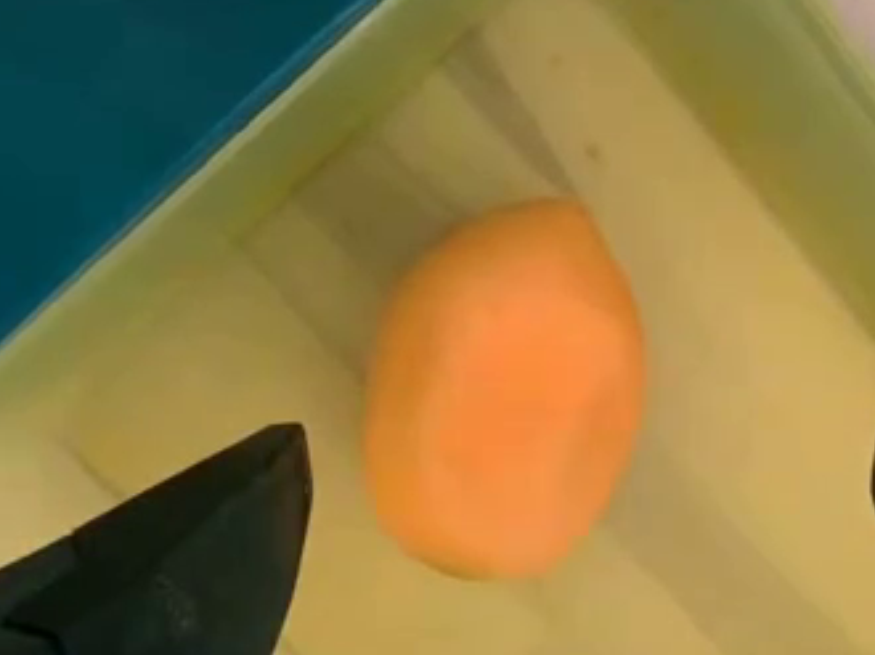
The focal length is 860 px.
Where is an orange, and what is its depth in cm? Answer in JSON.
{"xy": [505, 388], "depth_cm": 15.0}
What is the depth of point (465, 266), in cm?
15.9
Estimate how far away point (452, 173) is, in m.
0.204
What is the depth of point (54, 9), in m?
0.186
